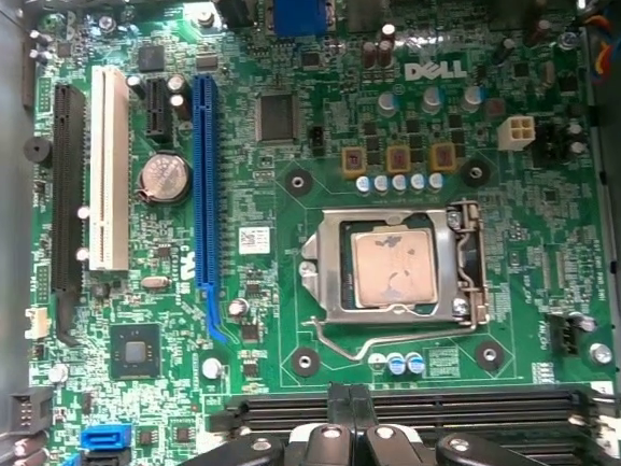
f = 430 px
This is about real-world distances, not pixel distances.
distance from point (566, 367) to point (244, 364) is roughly 13.1cm
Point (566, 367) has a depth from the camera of 16.6cm.
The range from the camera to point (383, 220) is 17.3cm.
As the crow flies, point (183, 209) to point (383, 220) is 8.6cm.
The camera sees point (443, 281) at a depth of 17.0cm.
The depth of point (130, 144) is 19.1cm.
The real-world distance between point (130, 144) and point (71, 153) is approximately 2.4cm.
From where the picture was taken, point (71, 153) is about 18.6cm away.
